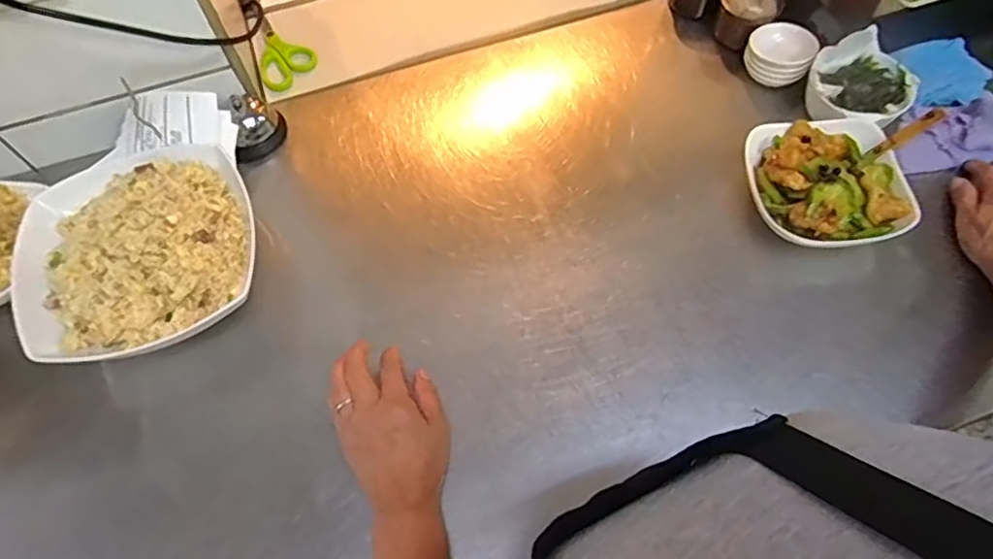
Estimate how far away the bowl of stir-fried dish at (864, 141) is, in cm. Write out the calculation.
Edges: (747, 184), (909, 185)
Actual size: about 16.6 cm
Apparent size = sqrt((909 - 747)^2 + (185 - 184)^2) = 162 px
Focal length: about 610 px
Distance from the camera = focal length * actual size / apparent size = 610 * 16.6 / 162 = 62.5 cm
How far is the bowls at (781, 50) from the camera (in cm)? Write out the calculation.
Edges: (743, 52), (819, 51)
Actual size: about 8.9 cm
Apparent size = sqrt((819 - 743)^2 + (52 - 51)^2) = 76 px
Distance from the camera = focal length * actual size / apparent size = 610 * 8.9 / 76 = 71.4 cm
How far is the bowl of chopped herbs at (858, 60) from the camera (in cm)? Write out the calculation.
Edges: (807, 80), (919, 80)
Actual size: about 12.5 cm
Apparent size = 919 - 807 = 112 px
Distance from the camera = focal length * actual size / apparent size = 610 * 12.5 / 112 = 68.1 cm
